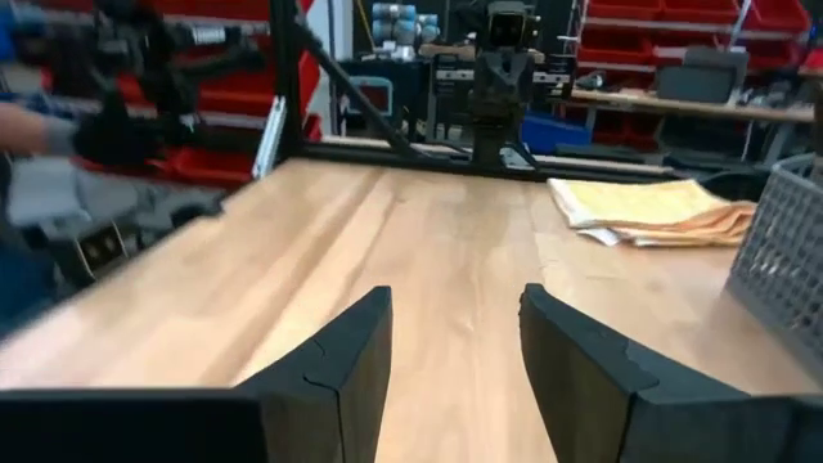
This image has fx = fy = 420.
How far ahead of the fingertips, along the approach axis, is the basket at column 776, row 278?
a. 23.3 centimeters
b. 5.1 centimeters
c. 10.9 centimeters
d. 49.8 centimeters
a
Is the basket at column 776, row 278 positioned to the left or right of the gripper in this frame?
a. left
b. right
b
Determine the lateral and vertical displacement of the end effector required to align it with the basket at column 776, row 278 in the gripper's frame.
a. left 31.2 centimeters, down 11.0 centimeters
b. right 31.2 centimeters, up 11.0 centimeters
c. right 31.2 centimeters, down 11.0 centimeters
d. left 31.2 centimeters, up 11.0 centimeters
c
